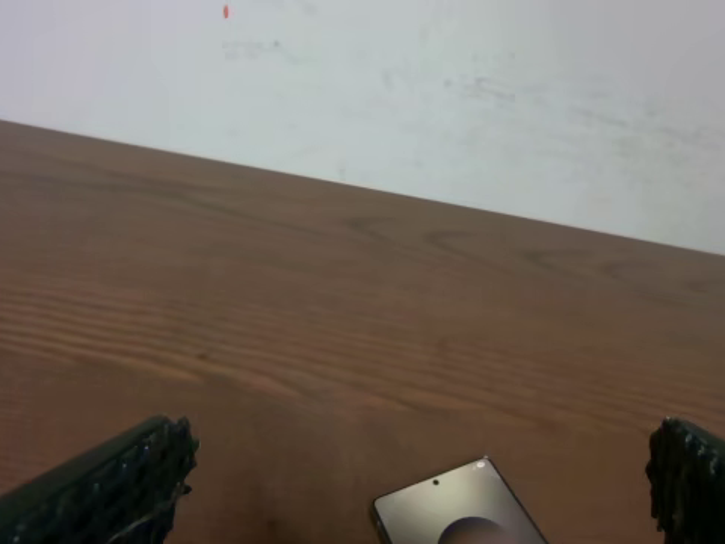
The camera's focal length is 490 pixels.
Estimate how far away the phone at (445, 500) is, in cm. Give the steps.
Actual size ≈ 8.0 cm
Edge pixels: (375, 500), (518, 500)
Size in the image = 518 − 375 = 143 px
Distance = focal length × actual size ÷ size in the image = 490 × 8.0 ÷ 143 = 27.4 cm
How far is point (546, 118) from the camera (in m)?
0.58
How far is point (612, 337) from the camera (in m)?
0.45
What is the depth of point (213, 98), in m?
0.57
